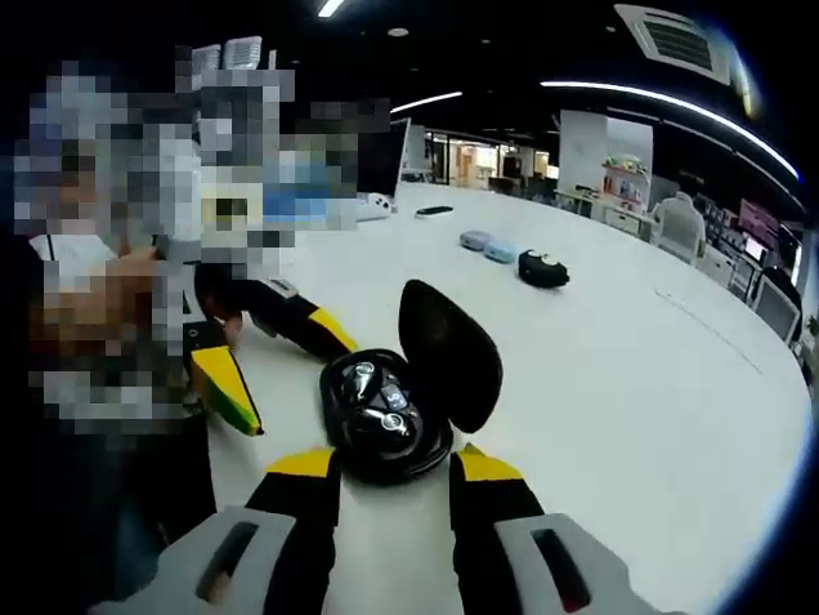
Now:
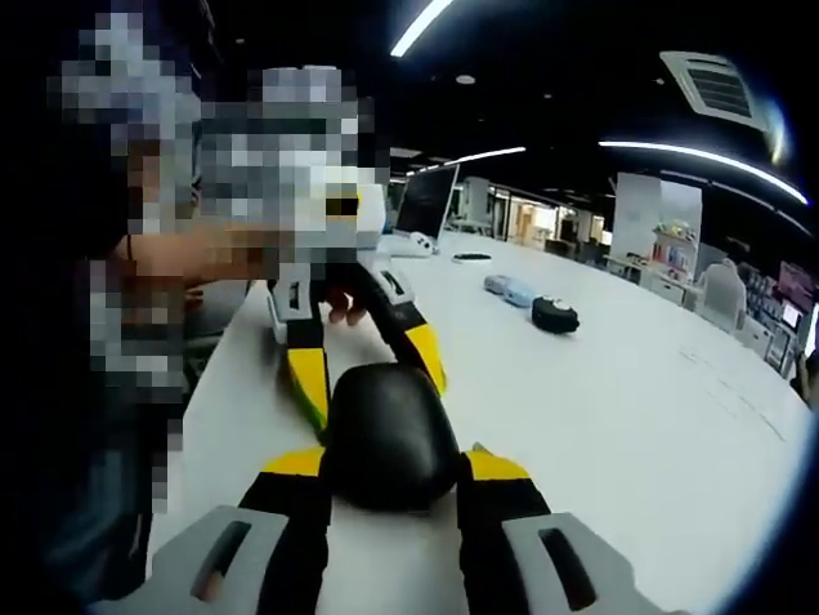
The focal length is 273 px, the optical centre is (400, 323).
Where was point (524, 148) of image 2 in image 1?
[461, 93]
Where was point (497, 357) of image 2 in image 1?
[506, 324]
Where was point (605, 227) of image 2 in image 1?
[551, 162]
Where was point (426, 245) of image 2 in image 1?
[385, 205]
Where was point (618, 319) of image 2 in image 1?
[593, 263]
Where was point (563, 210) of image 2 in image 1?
[504, 148]
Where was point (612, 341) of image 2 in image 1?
[595, 289]
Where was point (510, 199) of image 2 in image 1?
[448, 142]
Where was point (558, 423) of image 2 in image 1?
[580, 384]
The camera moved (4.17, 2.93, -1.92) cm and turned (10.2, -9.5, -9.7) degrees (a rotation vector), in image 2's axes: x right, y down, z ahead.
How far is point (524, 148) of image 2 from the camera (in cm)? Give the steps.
Match in image 1: (461, 93)
Lens distortion: too large to triangulate
Depth by eye ≈ 397.9 cm
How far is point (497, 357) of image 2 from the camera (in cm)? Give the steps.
Match in image 1: (506, 324)
Lens distortion: small
Without the rotation = (506, 324) rotated by (-10.2, 9.5, 9.7) degrees = (559, 399)
Shift in x = 559 − 497 = 62 px
Pixels from centre = 559 − 400 = 159 px
Depth = (focal length × move right − pixels from centre × move ahead) ÷ shift = (273 × 4.17 − 159 × (-1.92)) ÷ 62 = (1138.41 − (-305.28)) ÷ 62 = 1443.69 ÷ 62 = 23.3 cm
